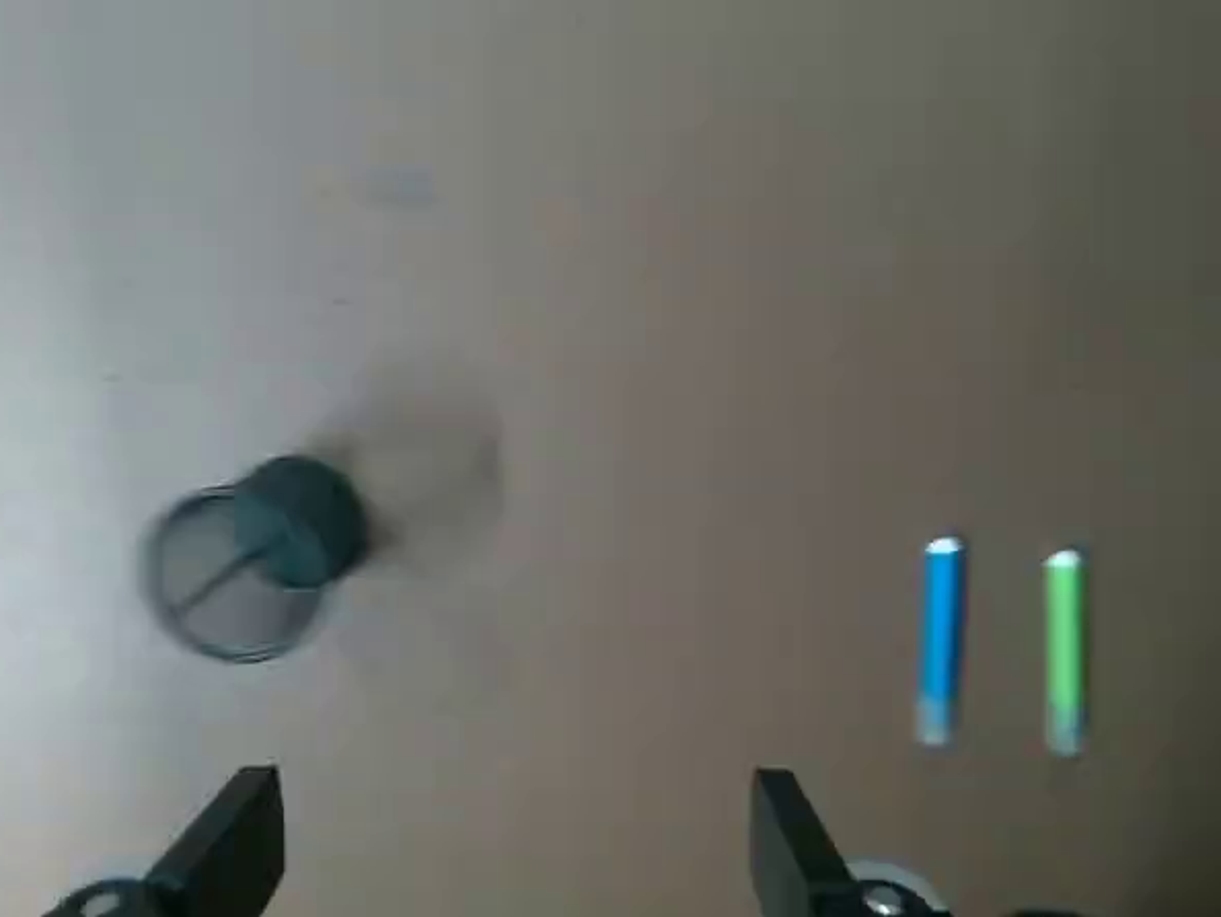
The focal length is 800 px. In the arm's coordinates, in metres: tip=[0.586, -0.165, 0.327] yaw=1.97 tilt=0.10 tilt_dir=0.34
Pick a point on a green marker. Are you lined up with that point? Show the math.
Green marker: pixel (1063, 566)
Where the gripper would land: (556, 472)
Error right in the image ~ 0.306 m
Error up in the image ~ -0.061 m
Image right, in the arm's axes = (cos(yaw), sin(yaw)) = (cos(1.97), sin(1.97)) = (-0.389, 0.921)
Image up, in the arm's axes = (-sin(yaw), cos(yaw)) = (-0.921, -0.389)
Move = error right * image right + error up * image up = 0.306 * (-0.389, 0.921) + (-0.061) * (-0.921, -0.389) = (-0.063, 0.306) m
New position = tip + move = (0.586, -0.165) + (-0.063, 0.306) = (0.523, 0.141) m
Length of the move = sqrt((-0.063)**2 + 0.306**2) = 0.312 m
Lined up (within 0.02 m)? 0.312 >= 0.02, so no
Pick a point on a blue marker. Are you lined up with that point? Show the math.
Blue marker: pixel (944, 556)
Where the gripper would land: (556, 472)
Error right in the image ~ 0.232 m
Error up in the image ~ -0.054 m
Image right, in the arm's axes = (cos(yaw), sin(yaw)) = (cos(1.97), sin(1.97)) = (-0.389, 0.921)
Image up, in the arm's axes = (-sin(yaw), cos(yaw)) = (-0.921, -0.389)
Move = error right * image right + error up * image up = 0.232 * (-0.389, 0.921) + (-0.054) * (-0.921, -0.389) = (-0.041, 0.235) m
New position = tip + move = (0.586, -0.165) + (-0.041, 0.235) = (0.545, 0.070) m
Length of the move = sqrt((-0.041)**2 + 0.235**2) = 0.239 m
Lined up (within 0.02 m)? 0.239 >= 0.02, so no
